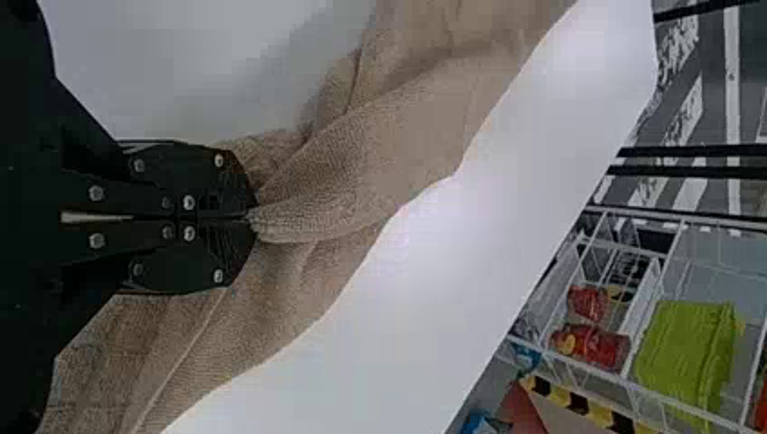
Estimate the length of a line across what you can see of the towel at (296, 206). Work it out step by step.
True size ~ 11.5 cm
Endpoints: (225, 141), (359, 263)
Apparent size = sqrt((359 - 225)**2 + (263 - 141)**2) = 181 px
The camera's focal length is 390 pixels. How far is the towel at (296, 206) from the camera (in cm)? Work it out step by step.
Distance = focal length * true size / apparent size = 390 * 11.5 / 181 = 24.8 cm
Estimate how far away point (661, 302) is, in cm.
133.6
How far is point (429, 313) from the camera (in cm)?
35.9
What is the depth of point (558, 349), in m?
1.41
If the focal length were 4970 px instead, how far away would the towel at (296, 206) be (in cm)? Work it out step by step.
Distance = focal length * true size / apparent size = 4970 * 11.5 / 181 = 315.8 cm
